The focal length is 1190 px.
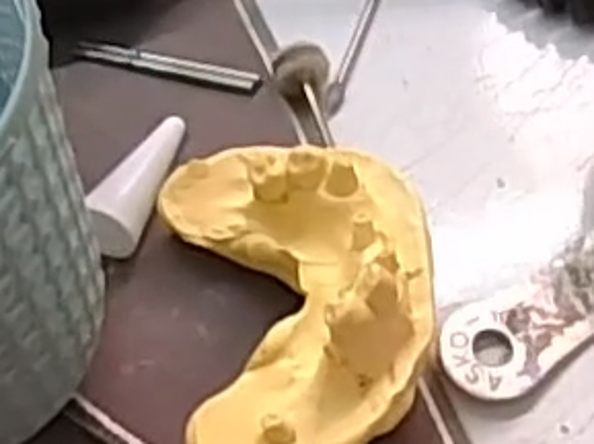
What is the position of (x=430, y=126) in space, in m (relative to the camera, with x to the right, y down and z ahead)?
(0.030, -0.022, 0.267)

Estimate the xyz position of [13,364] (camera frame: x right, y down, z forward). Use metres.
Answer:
(-0.044, 0.022, 0.193)

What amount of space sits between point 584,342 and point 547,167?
0.043 m

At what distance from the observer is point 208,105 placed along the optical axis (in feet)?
0.879

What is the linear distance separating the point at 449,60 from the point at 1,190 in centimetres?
13.9

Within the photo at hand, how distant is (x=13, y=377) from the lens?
0.644 ft

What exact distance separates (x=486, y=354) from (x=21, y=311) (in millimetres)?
94

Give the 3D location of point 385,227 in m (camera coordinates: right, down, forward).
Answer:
(0.017, 0.001, 0.227)

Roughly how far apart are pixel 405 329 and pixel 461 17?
99 mm

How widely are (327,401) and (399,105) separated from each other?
0.276ft

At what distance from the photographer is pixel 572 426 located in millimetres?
228

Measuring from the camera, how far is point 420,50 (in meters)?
0.278

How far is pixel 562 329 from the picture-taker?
0.774ft

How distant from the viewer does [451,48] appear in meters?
0.277

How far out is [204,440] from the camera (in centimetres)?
20.6

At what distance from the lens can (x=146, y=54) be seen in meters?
0.276

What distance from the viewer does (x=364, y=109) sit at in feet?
0.886
